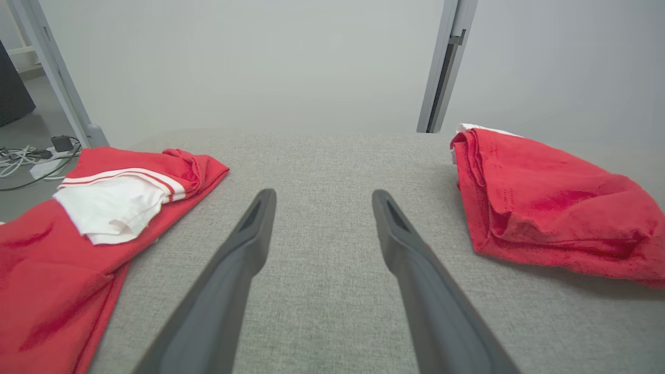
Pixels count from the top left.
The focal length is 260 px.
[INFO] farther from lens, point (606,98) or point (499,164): point (606,98)
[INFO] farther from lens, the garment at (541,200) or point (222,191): point (222,191)
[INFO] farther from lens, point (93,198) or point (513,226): point (93,198)
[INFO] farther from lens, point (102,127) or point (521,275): point (102,127)
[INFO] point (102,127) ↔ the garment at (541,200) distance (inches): 42
